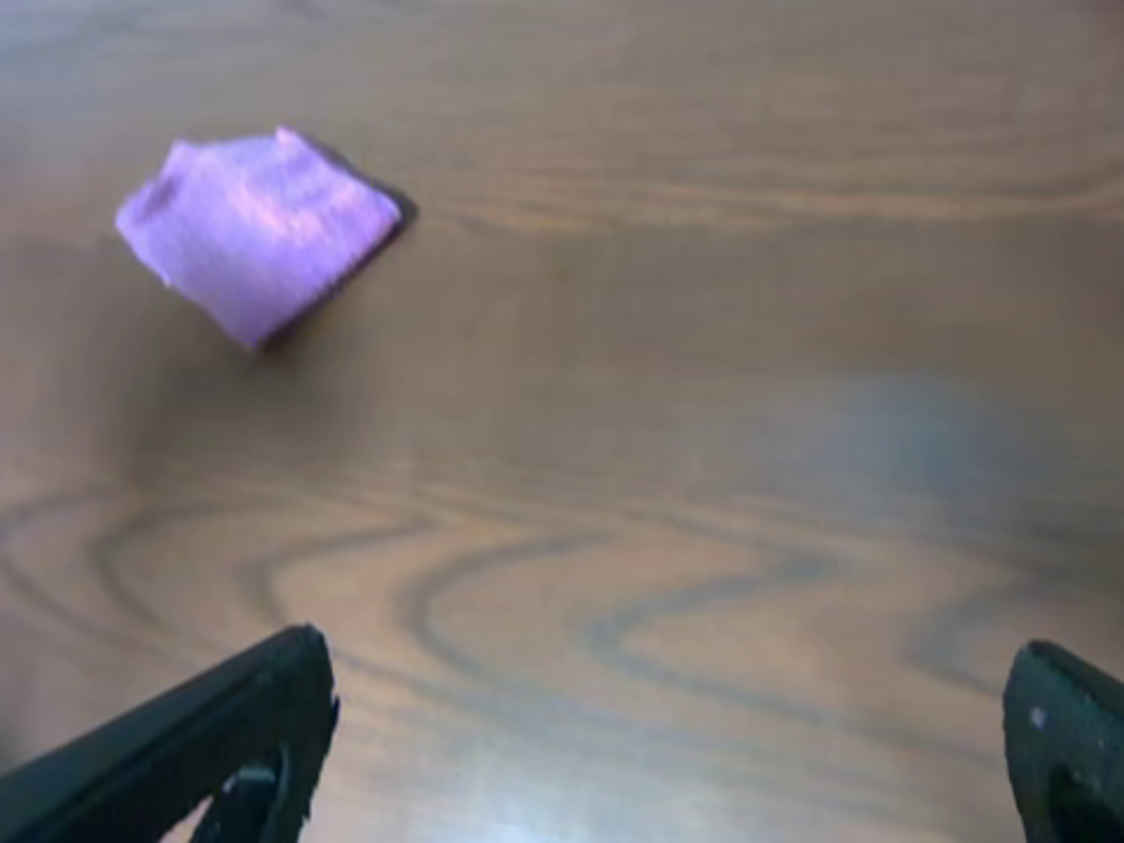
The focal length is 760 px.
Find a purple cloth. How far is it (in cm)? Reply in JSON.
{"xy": [256, 221], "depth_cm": 45.1}
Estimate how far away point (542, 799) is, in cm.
31.3
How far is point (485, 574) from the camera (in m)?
0.36
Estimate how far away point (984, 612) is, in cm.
30.3
